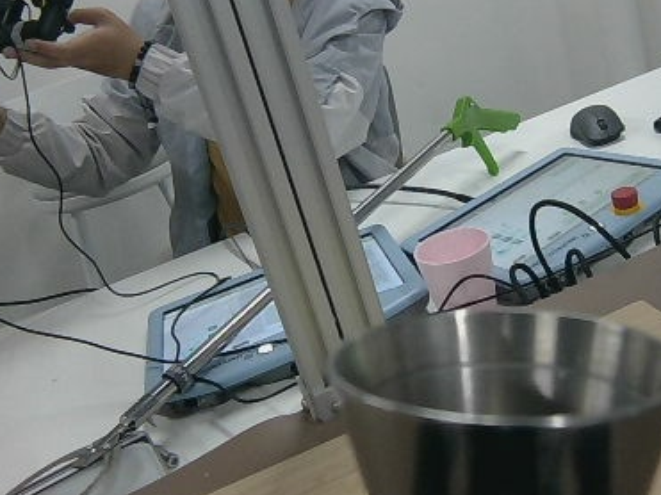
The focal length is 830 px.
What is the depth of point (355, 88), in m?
1.224
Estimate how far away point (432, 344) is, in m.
0.192
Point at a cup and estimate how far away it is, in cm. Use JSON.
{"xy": [508, 433], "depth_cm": 13.8}
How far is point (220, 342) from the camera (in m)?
0.814
